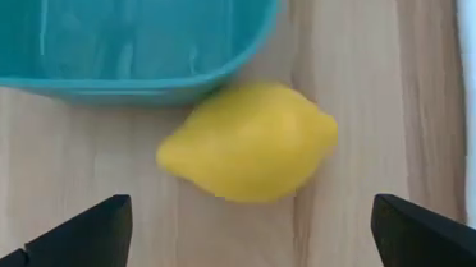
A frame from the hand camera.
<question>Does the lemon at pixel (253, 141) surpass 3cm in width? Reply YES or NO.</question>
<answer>YES</answer>
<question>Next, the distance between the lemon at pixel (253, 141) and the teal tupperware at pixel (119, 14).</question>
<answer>Roughly 8.8cm</answer>
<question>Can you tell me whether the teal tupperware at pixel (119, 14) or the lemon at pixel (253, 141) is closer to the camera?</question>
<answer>The lemon</answer>
